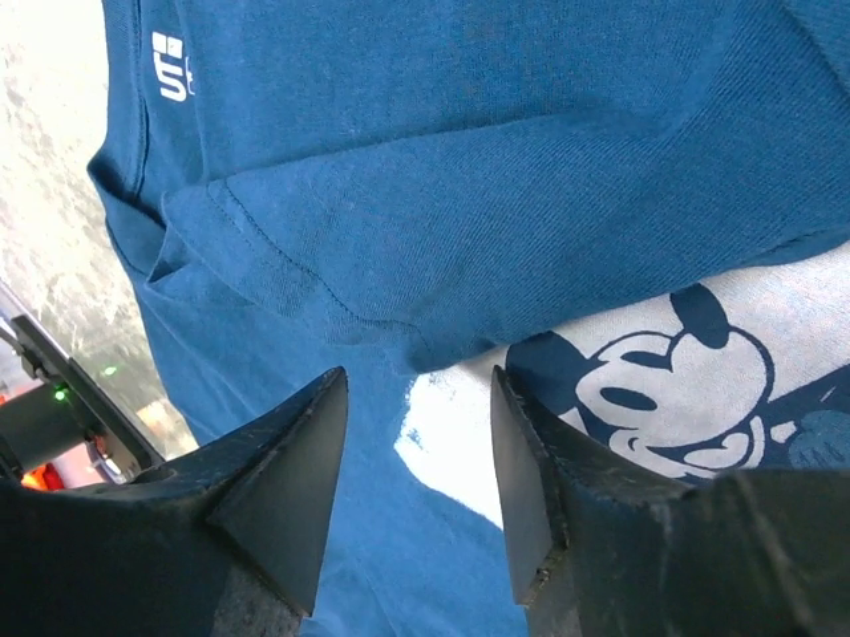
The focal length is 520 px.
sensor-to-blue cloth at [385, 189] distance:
12.0 centimeters
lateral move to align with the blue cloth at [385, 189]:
0.6 centimeters to the left
